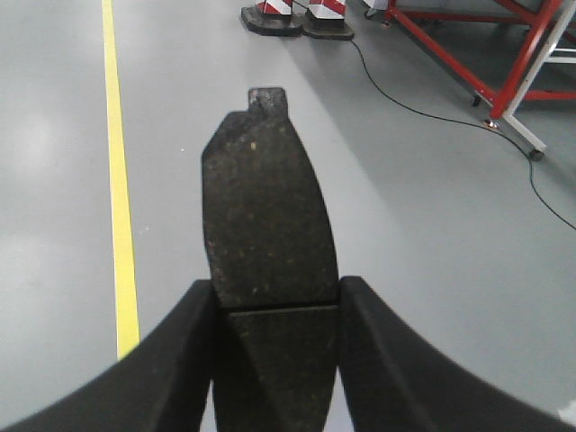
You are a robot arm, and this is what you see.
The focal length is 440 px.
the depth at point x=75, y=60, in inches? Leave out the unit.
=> 84.9
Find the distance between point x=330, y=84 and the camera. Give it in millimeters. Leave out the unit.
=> 2449
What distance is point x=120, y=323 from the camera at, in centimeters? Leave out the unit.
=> 118.4
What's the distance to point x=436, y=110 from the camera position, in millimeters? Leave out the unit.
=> 2414
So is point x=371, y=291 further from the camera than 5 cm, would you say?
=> Yes
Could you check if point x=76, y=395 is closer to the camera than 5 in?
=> Yes
